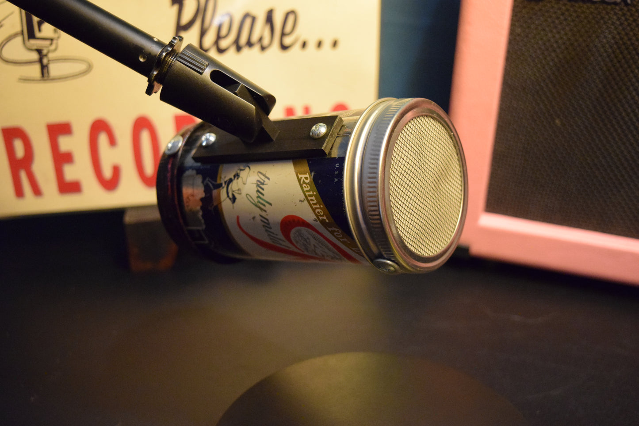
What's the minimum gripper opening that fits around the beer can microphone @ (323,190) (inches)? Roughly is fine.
2 in

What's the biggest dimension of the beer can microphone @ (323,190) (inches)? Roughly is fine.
5 in

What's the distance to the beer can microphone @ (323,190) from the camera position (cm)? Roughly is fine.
24 cm

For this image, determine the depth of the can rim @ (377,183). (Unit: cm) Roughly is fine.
22 cm

